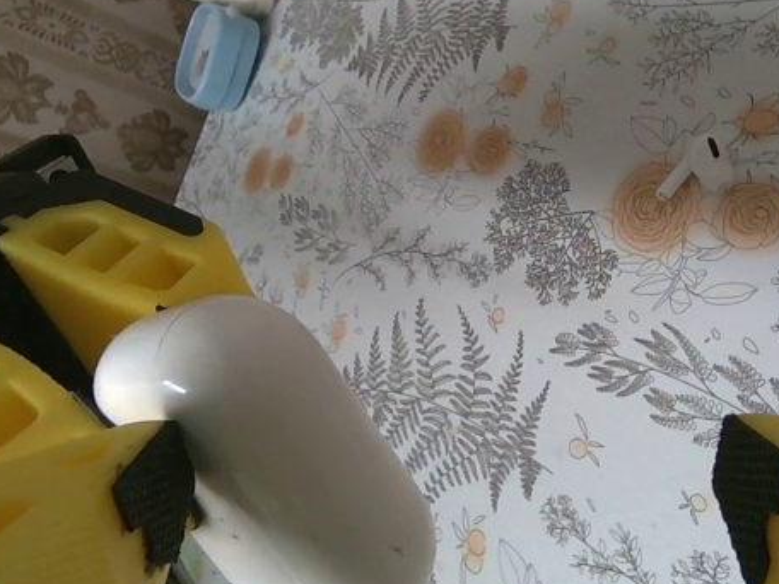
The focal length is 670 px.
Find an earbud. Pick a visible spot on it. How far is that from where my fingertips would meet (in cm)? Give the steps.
Where the fingertips would meet: at (455, 449), depth ≈ 9.3 cm
Earbud: at (706, 161), depth ≈ 25.5 cm
Ahead = object depth - fingertip depth = 25.5 - 9.3 = 16.2 cm
Right of the fingertips ≈ 9.8 cm
Down from the fingertips ≈ -4.9 cm
Distance = sqrt(ahead^2 + right^2 + down^2) = sqrt(16.2^2 + 9.8^2 + (-4.9)^2) = 19.6 cm
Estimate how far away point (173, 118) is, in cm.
70.2
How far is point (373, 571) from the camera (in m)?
0.095
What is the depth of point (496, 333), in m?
0.318
